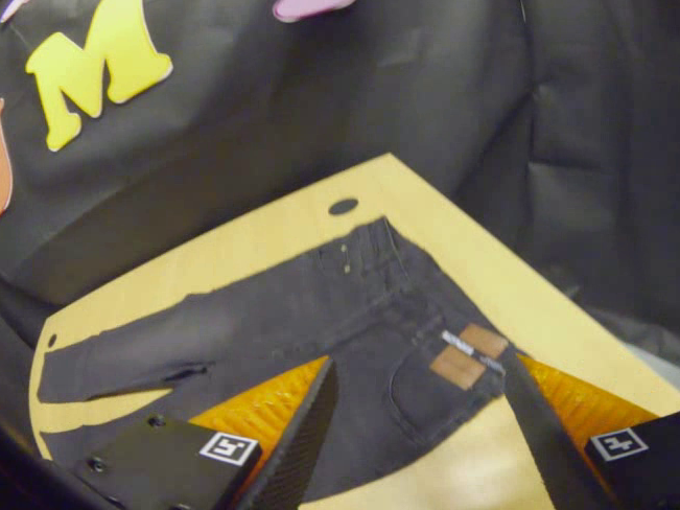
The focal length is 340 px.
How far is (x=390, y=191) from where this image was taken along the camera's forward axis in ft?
1.72

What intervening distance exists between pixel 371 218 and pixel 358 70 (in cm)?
35.7

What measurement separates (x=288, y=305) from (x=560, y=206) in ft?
2.48

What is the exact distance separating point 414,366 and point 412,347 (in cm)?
2.1

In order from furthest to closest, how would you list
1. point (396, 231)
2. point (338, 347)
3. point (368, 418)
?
point (396, 231) → point (338, 347) → point (368, 418)

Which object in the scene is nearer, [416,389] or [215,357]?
[416,389]

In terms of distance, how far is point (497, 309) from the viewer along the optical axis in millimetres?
258

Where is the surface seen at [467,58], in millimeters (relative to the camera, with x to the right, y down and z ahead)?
(246, -472, 554)

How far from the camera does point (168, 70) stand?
47.2cm

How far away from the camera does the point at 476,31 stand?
1.675ft

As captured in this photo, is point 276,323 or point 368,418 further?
point 276,323

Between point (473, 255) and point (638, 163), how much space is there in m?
0.54

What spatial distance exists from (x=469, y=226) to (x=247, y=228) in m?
0.42

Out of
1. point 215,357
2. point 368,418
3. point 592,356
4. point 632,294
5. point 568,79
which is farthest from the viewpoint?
point 632,294

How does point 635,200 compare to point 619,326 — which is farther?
point 619,326

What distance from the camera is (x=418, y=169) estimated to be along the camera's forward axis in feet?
2.33

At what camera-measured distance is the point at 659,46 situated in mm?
258

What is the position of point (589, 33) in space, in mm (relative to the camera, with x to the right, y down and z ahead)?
(451, -486, 371)

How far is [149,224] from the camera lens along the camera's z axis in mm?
646

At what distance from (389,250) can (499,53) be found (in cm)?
58.2

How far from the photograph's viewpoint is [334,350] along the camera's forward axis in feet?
0.99

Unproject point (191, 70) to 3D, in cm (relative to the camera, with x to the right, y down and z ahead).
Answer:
(-29.6, -35.8, 48.2)

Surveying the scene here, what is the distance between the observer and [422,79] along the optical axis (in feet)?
1.95
